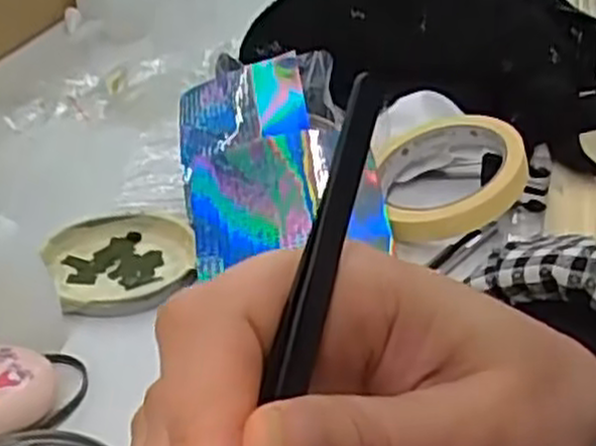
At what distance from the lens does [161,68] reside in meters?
0.62

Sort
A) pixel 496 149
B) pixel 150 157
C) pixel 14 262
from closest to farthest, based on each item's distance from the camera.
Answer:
pixel 14 262, pixel 496 149, pixel 150 157

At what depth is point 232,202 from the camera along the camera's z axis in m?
0.44

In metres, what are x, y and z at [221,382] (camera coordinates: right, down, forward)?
(-0.013, 0.027, 0.139)

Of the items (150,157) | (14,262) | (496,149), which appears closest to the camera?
(14,262)

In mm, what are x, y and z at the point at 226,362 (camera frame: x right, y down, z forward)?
(-12, 24, 141)

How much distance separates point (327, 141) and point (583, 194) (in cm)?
16.2

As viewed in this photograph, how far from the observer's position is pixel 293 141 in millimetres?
473

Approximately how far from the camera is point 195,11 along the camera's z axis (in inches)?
41.80

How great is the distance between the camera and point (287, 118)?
475mm

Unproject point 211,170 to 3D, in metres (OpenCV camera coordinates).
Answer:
(-0.045, -0.027, 0.457)

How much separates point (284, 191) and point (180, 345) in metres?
0.31

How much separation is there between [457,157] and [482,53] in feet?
0.33

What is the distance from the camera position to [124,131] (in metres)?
0.58

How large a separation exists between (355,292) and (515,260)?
94 mm

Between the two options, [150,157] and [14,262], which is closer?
[14,262]

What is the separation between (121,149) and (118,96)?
0.06 m

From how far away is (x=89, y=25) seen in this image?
2.540 feet

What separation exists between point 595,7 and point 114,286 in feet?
2.25

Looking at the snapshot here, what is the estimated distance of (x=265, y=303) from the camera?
147 millimetres

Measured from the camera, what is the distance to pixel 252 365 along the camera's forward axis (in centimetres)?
14.4
